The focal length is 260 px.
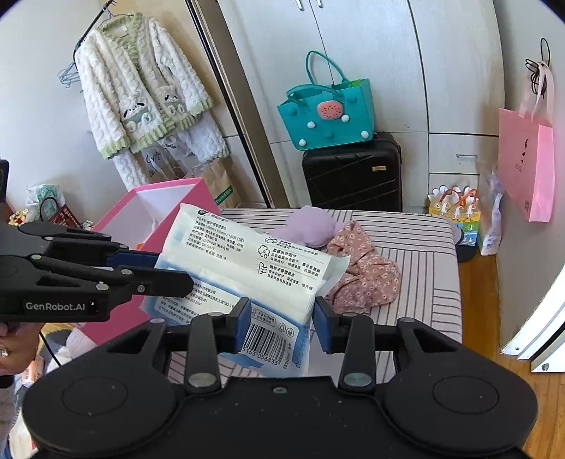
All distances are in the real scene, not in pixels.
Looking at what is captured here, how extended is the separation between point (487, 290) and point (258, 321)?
3.847ft

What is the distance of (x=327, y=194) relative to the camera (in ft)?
3.198

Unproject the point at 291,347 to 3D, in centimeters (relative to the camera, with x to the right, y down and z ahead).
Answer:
(0.7, 5.8, 14.0)

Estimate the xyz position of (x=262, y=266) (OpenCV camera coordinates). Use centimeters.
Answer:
(-0.9, 1.3, 15.4)

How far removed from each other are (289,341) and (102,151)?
3.581 ft

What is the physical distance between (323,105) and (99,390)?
2.909 ft

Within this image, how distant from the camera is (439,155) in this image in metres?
0.912

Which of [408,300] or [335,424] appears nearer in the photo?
[335,424]

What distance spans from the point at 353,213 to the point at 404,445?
0.395 metres

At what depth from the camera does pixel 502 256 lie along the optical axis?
83.2cm

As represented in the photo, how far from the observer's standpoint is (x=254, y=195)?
5.129 feet

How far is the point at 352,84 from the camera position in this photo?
809 mm

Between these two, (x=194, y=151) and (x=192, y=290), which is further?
(x=194, y=151)

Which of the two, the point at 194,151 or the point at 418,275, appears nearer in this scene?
the point at 418,275

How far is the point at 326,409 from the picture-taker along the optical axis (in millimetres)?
48

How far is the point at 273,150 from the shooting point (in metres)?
1.180

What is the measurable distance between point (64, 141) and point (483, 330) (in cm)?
229.8

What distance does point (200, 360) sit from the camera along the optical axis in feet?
0.212

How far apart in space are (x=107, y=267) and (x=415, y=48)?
3.482ft

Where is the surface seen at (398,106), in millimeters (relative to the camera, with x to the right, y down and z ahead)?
(460, -537, 840)

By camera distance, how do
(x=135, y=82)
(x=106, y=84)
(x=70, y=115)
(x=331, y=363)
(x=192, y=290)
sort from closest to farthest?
(x=192, y=290), (x=331, y=363), (x=106, y=84), (x=135, y=82), (x=70, y=115)

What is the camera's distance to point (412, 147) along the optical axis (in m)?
0.939

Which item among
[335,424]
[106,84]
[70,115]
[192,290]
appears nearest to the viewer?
[335,424]
